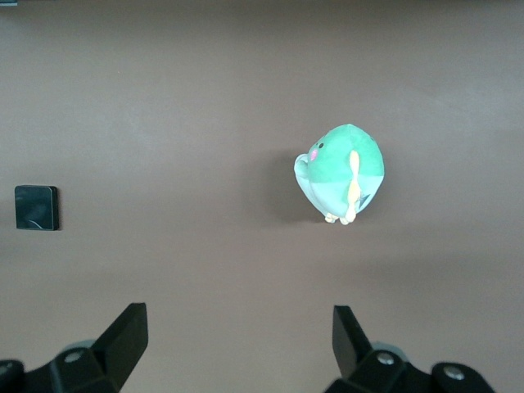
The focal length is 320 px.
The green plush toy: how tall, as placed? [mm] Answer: 182 mm
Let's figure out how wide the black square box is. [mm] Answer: 79 mm
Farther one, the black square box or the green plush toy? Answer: the black square box
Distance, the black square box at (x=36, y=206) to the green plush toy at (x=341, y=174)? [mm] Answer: 565 mm
